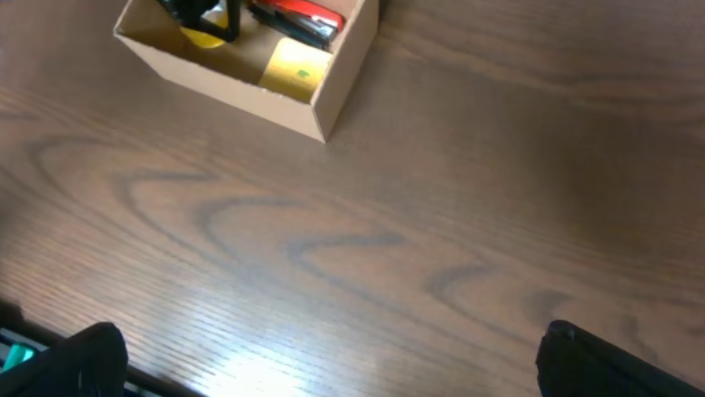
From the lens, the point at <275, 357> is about 15.8 inches away.
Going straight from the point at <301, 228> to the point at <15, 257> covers 11.9 inches.
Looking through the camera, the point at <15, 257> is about 16.7 inches away.
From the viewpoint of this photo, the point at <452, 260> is 16.2 inches away.
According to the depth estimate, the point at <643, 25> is 17.5 inches from the camera.
